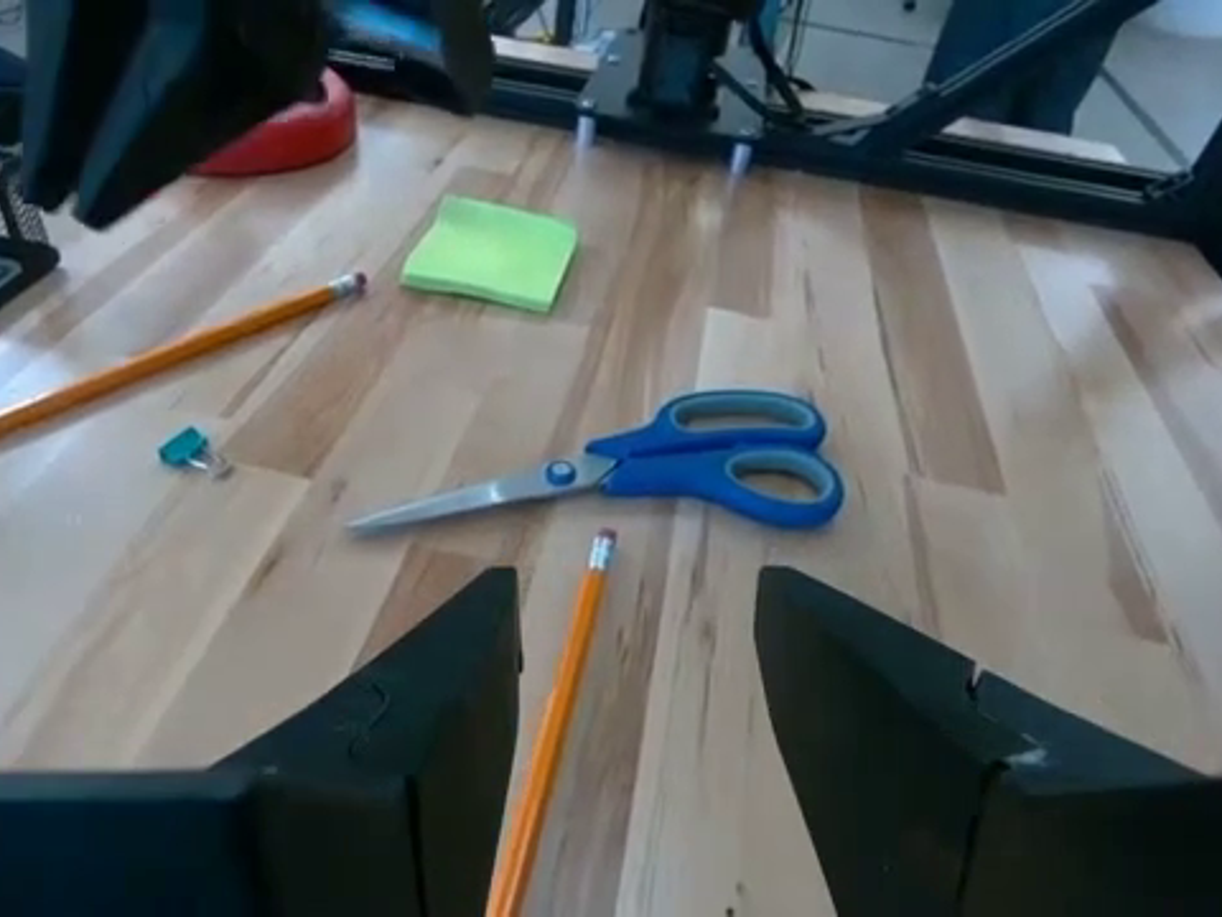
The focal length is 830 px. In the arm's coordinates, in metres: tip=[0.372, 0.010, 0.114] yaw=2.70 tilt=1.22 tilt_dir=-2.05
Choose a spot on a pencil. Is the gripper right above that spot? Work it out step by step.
Pencil: at (553, 714)
Spot straight below the gripper: below the picture
Gap right in the picture ≈ -0.005 m
Gap up in the picture ≈ 0.065 m
Picture right, in the arm's axes = (cos(yaw), sin(yaw)) = (cos(2.70), sin(2.70)) = (-0.904, 0.427)
Picture up, in the arm's axes = (-sin(yaw), cos(yaw)) = (-0.427, -0.904)
Move = gap right × picture right + gap up × picture up = -0.005 × (-0.904, 0.427) + 0.065 × (-0.427, -0.904) = (-0.023, -0.061) m
Target = tip + move = (0.372, 0.010) + (-0.023, -0.061) = (0.349, -0.051) m
Length of the move = √((-0.023)² + (-0.061)²) = 0.065 m
Lined up (within 0.02 m)? 0.065 ≥ 0.02, so no
